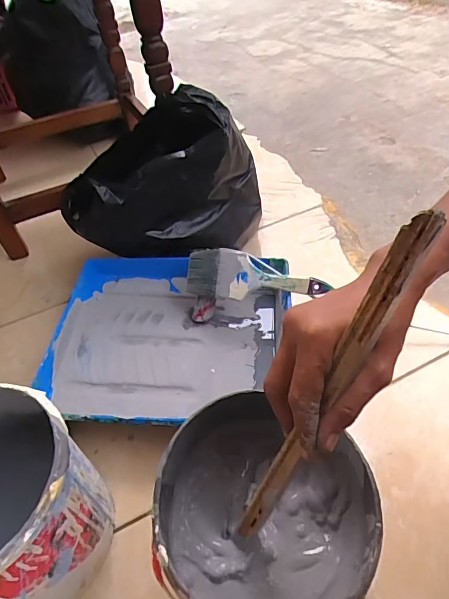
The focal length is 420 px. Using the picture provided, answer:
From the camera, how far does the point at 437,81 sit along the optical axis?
1715mm

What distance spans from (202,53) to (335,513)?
2.245m

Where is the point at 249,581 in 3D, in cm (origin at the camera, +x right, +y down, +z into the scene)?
(2.1, 23.6, 35.2)

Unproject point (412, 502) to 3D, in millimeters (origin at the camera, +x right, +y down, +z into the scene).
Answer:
(221, 239, 496)

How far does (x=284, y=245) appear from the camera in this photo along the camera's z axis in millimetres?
830

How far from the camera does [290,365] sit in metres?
0.259

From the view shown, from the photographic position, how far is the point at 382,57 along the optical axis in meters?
1.986

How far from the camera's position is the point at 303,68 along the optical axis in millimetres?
1865

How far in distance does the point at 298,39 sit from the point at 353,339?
2.458m

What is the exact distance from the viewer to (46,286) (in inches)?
31.12

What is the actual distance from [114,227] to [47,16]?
648 millimetres

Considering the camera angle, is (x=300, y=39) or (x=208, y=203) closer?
(x=208, y=203)

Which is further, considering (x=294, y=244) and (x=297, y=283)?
(x=294, y=244)

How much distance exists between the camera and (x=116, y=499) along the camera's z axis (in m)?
0.519

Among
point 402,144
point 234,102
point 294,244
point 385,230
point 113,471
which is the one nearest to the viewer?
point 113,471

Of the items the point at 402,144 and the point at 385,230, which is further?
the point at 402,144

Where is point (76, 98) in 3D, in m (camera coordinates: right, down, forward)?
(-0.380, -0.516, 1.077)

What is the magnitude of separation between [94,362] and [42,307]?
201 millimetres

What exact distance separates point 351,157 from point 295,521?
3.882ft

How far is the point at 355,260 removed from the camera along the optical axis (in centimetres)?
78.9

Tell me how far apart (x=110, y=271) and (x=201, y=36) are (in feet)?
6.599

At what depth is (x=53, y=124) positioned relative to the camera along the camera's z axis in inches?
39.40

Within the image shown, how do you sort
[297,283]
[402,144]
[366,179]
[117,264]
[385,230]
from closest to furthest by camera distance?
1. [297,283]
2. [117,264]
3. [385,230]
4. [366,179]
5. [402,144]
